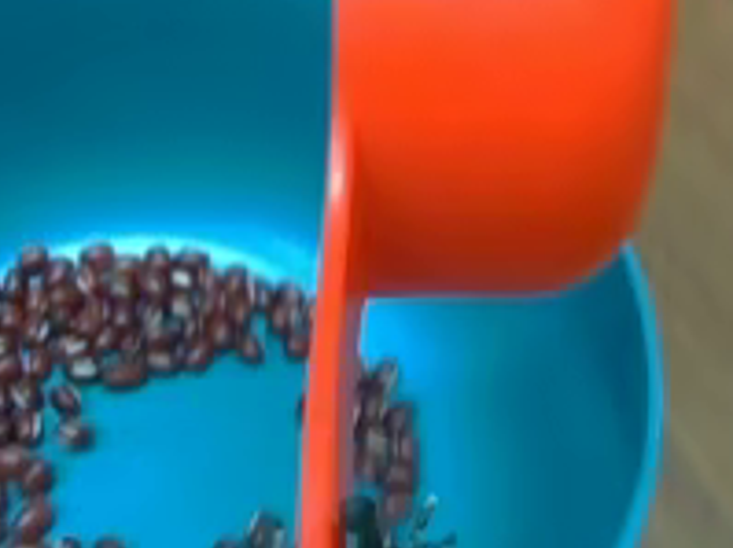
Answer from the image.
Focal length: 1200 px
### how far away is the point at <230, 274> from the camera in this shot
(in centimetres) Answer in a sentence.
The camera is separated from the point at <230, 274> by 26.6 cm.

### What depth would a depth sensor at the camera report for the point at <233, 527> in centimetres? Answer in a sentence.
From where the picture was taken, the point at <233, 527> is about 23.4 cm away.

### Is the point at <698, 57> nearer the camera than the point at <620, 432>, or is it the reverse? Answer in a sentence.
Of the point at <698, 57> and the point at <620, 432>, nearest the camera position is the point at <620, 432>.

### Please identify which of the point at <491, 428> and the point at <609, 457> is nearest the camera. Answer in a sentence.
Of the point at <491, 428> and the point at <609, 457>, the one in front from the camera's view is the point at <609, 457>.

